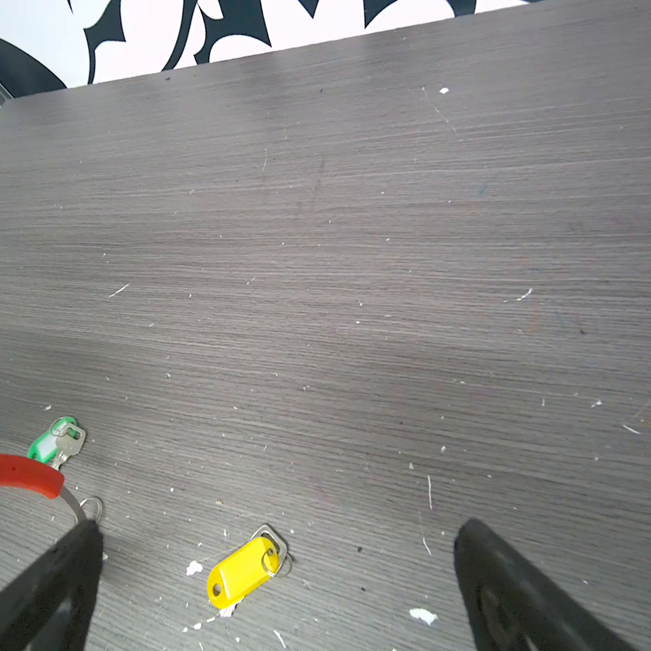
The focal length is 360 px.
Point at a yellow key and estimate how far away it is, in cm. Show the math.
Pixel: (252, 566)
Endpoints: (210, 600), (281, 540)
Span in the image = sqrt((281 - 210)^2 + (600 - 540)^2) = 93 px
True span: about 5.4 cm
Depth = focal length * true span / span in the image = 360 * 5.4 / 93 = 20.9 cm
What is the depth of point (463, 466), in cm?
21.4
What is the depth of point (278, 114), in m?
0.405
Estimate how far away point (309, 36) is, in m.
0.467
